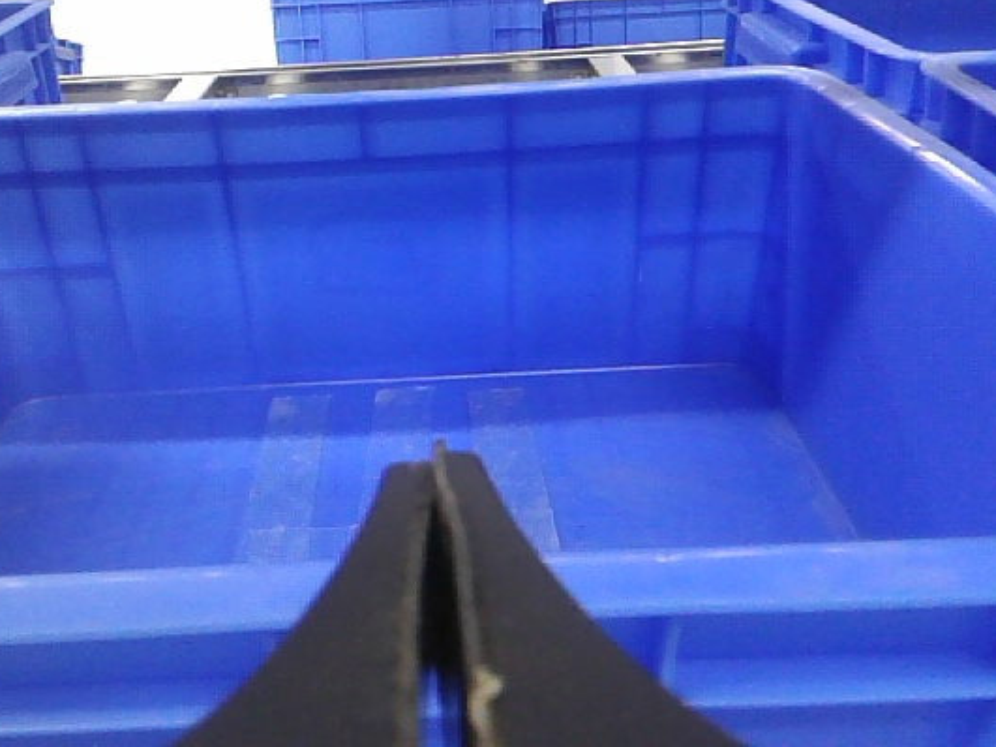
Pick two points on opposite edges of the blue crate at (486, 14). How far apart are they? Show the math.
Actual span ≈ 43.1 cm
Edge pixels: (274, 25), (542, 10)
Span in pixels = sqrt((542 - 274)^2 + (25 - 10)^2) = 268 px
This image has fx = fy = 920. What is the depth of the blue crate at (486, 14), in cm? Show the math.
Depth = focal length * actual span / span in pixels = 920 * 43.1 / 268 = 148.0 cm
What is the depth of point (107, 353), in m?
0.494
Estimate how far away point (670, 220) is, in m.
0.463
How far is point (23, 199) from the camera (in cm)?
45.8
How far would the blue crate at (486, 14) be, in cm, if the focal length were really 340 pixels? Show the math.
Depth = focal length * actual span / span in pixels = 340 * 43.1 / 268 = 54.7 cm
